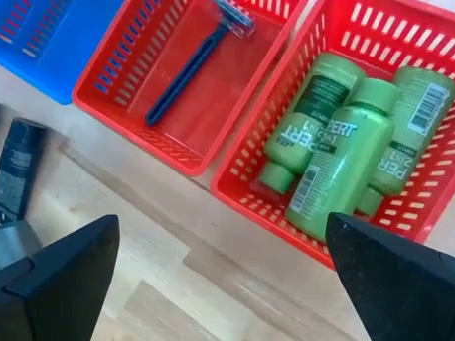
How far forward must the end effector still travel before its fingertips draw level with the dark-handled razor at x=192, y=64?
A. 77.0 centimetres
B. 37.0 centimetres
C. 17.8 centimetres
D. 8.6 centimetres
C
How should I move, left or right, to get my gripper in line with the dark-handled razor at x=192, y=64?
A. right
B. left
B
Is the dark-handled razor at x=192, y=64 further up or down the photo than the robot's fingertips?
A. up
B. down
A
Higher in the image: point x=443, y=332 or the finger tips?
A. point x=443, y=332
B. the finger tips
B
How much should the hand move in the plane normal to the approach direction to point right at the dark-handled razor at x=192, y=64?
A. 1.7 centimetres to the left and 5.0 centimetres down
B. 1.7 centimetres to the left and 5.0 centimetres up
B
